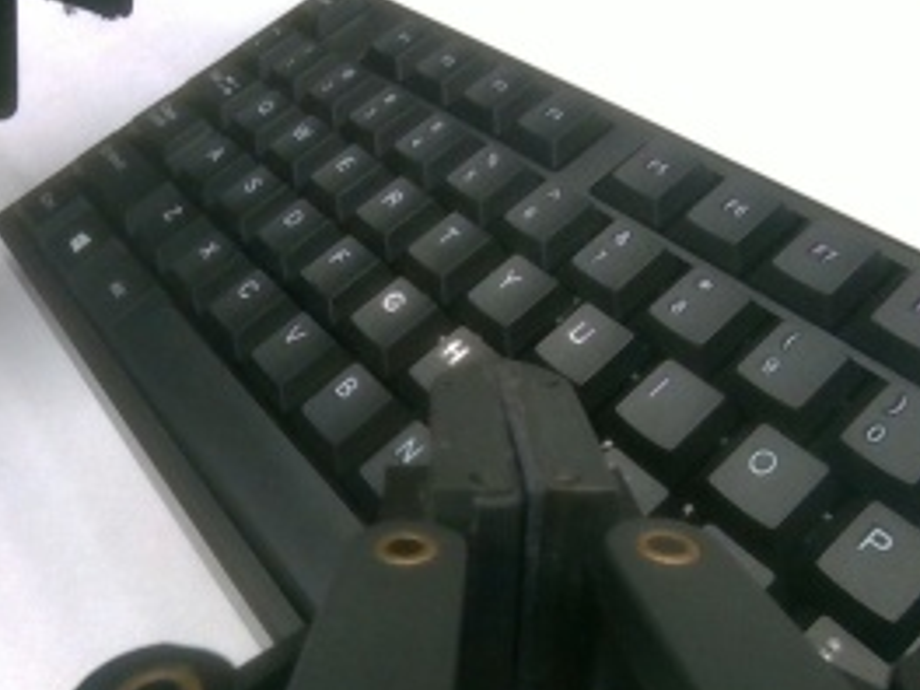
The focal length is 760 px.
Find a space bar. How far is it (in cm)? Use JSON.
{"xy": [285, 506], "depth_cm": 13.4}
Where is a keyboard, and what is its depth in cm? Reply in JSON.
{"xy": [379, 215], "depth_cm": 16.7}
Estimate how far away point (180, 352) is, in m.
0.16
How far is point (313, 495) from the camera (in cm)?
13.4
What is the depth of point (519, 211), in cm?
15.7
